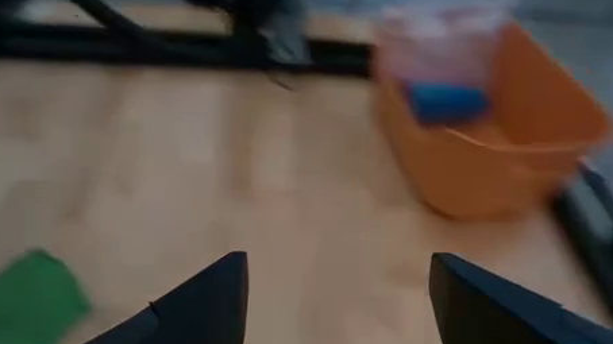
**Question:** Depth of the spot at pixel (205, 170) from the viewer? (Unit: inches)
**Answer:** 19.7 inches.

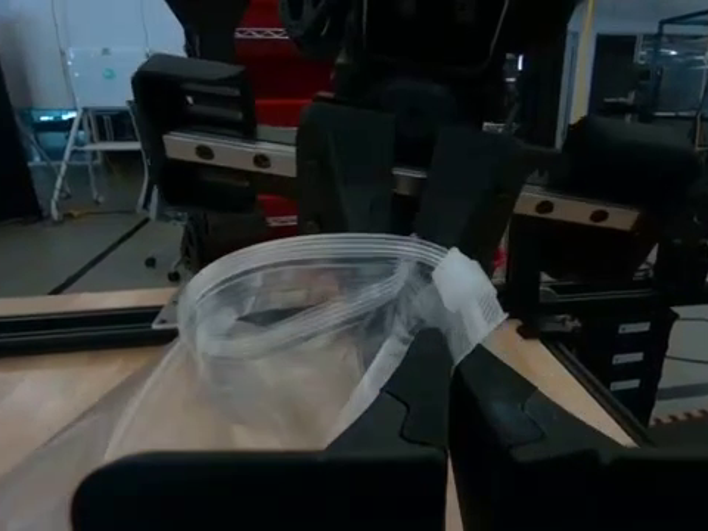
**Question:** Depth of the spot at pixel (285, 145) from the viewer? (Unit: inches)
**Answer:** 6.9 inches.

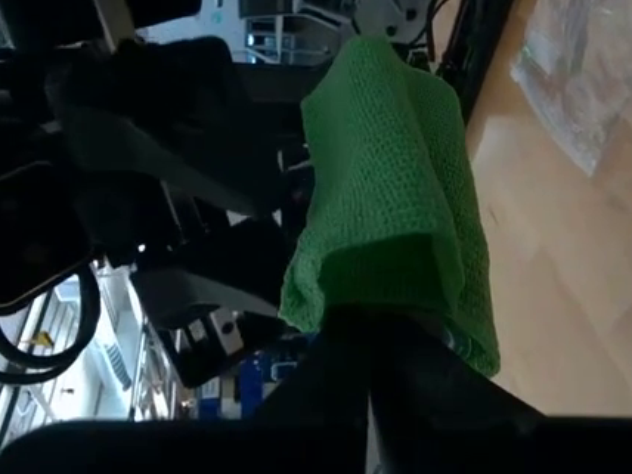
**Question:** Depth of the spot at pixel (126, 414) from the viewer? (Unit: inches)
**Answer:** 208.2 inches.

